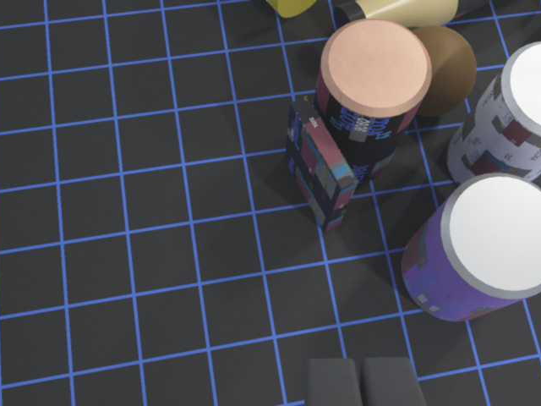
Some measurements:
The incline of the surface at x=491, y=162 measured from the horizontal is 90 degrees.
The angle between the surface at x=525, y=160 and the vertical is 0 degrees.
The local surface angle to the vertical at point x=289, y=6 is 0 degrees.
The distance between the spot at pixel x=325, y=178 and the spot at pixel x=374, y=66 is 7.4 centimeters.
